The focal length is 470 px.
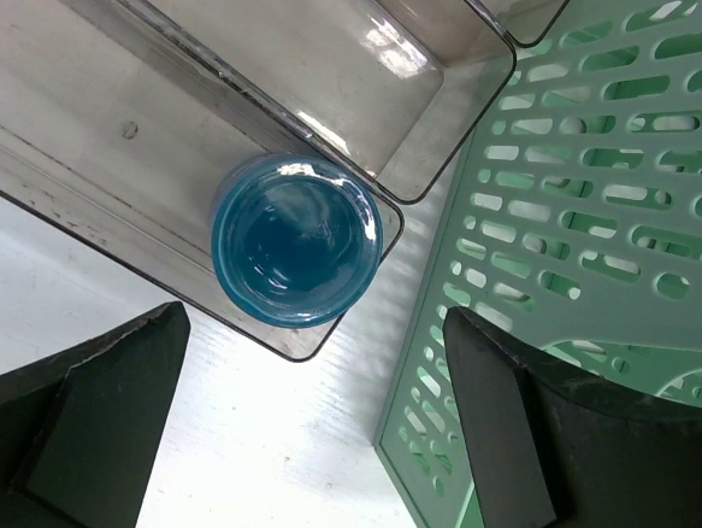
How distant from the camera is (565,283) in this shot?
0.182m

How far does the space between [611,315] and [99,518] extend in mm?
153

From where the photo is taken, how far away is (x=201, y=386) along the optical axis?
25.1 cm

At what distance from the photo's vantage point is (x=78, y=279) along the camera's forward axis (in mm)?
220

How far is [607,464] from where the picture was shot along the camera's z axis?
2.51 inches

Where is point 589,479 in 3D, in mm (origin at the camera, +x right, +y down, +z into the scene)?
(34, 31, 68)

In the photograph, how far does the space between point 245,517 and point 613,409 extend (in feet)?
0.870

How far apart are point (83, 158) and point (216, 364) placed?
0.395 feet

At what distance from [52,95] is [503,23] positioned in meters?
0.218

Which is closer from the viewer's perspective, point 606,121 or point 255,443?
point 606,121

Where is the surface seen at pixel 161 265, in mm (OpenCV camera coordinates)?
(-93, 1, 229)

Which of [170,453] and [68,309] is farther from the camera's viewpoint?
[170,453]

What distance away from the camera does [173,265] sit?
0.756ft

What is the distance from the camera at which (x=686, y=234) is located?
13.8 cm

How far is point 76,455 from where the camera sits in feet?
0.281

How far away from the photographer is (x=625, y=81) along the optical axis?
169mm

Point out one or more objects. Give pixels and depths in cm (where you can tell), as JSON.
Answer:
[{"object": "round blue container", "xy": [294, 238], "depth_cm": 17.4}, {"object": "clear tray", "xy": [100, 174]}]

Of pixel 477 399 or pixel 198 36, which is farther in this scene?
pixel 198 36
